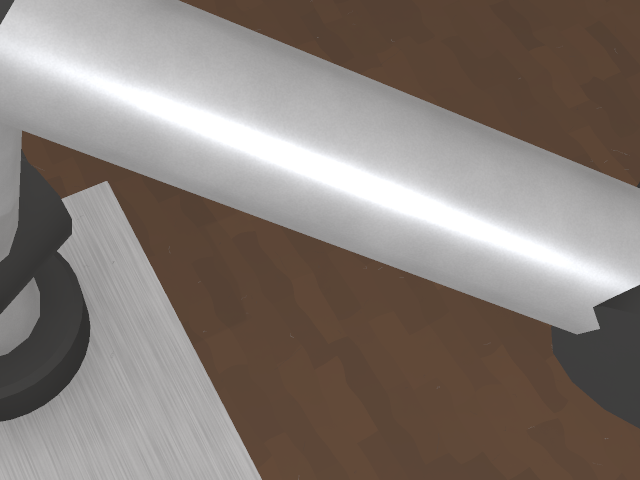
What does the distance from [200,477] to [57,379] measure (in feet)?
0.307

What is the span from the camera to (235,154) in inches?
15.90

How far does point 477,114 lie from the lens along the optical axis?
1.736 metres

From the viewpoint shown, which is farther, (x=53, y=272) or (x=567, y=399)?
(x=567, y=399)

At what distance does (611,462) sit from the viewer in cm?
145.7

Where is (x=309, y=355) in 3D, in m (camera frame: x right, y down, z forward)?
(-0.013, 0.146, 1.530)

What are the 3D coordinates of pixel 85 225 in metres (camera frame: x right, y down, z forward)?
(-0.141, -0.009, 0.724)

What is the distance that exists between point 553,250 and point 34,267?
0.919ft

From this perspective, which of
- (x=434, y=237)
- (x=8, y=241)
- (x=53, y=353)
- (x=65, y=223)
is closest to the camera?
(x=434, y=237)

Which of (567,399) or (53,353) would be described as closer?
(53,353)

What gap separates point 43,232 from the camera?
1.933 feet

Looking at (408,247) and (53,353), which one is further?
(53,353)

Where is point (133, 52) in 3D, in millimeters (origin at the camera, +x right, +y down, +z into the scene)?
(-60, -61, 391)

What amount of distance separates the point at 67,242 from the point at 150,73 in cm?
34.4

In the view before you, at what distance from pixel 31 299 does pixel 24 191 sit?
0.079 meters

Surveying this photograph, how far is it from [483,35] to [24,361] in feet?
4.265

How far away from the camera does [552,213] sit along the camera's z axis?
42.9 cm

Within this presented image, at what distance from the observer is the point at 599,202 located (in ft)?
1.437

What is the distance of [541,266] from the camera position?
1.417 feet

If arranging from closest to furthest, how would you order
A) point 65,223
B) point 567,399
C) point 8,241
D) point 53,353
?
point 8,241 < point 65,223 < point 53,353 < point 567,399

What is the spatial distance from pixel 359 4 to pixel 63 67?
1499 millimetres

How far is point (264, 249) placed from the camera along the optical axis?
161.3 cm

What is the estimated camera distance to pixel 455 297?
157.6cm
